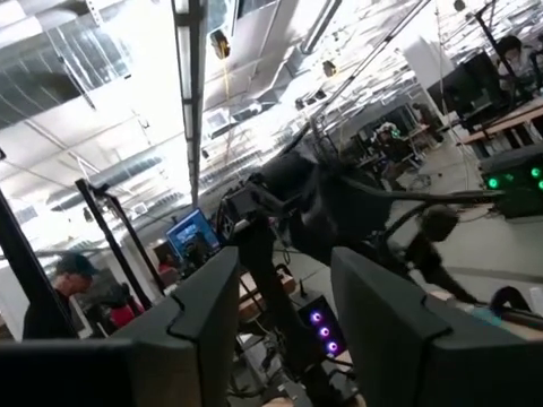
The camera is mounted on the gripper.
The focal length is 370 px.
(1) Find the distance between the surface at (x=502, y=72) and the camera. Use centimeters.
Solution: 358 cm
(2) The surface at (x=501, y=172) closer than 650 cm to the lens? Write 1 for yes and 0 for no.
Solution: 1
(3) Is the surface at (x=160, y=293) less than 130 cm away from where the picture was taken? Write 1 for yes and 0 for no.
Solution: 0
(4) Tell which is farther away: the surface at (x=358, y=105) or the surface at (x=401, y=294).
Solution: the surface at (x=358, y=105)
